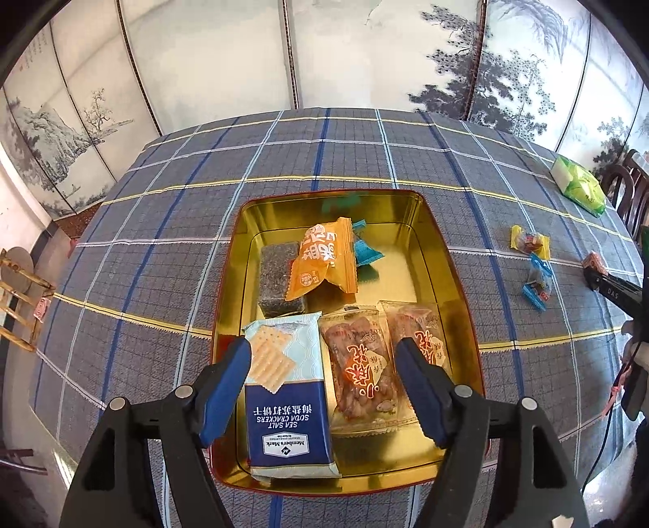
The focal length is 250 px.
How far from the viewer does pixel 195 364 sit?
7.57 inches

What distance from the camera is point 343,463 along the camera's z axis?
0.14m

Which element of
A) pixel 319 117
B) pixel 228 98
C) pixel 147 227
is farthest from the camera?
pixel 228 98

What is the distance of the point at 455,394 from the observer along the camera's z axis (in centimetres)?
6.9

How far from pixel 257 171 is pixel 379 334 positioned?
0.28 meters

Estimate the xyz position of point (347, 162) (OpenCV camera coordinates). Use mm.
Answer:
(35, -163, 332)

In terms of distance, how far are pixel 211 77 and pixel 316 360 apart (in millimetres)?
777

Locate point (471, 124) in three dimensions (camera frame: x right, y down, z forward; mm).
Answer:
(351, -356, 430)

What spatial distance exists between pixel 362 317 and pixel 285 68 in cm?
67.3

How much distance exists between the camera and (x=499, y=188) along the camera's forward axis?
30.1cm

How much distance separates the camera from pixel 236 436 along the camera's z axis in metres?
0.15

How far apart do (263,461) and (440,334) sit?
15.4 cm

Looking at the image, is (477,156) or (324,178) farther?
(477,156)

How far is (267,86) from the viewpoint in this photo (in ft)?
1.77

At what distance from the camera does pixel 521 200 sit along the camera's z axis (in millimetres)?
285

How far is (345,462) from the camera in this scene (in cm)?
14.6

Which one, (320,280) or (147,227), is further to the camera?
(147,227)
